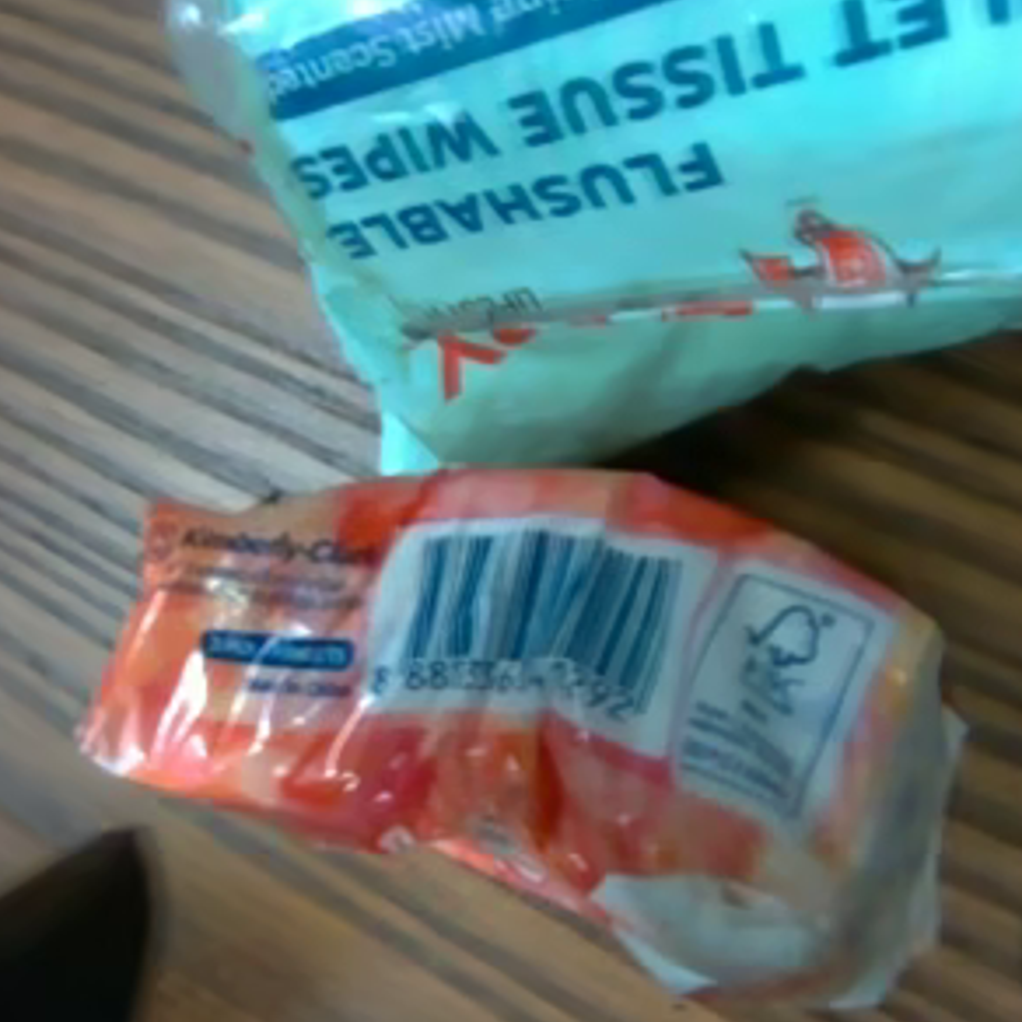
(1) Find the true width of the black-and-white barcode.
Solution: 0.013 m
(2) How far is the teal packet @ x=712, y=120 located from the black-and-white barcode @ x=540, y=600?
[a] 0.038 m
[b] 0.062 m
Solution: [a]
